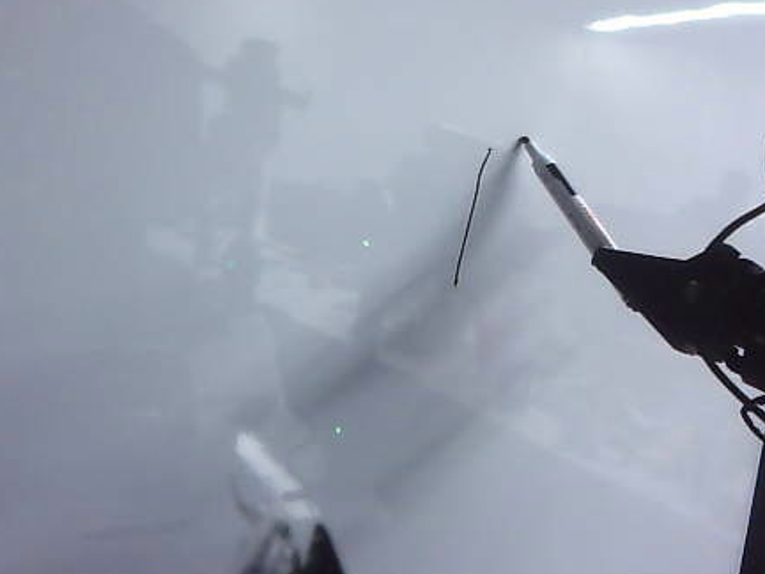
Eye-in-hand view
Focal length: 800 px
> If the robot shifts sideways to the camera's left, does it go toward or away from the whiteboard at <59, 250>?
Toward.
> From the camera's view, which side of the gripper, left or right, is the same side the stroke at <470, 217> is on?
Right.
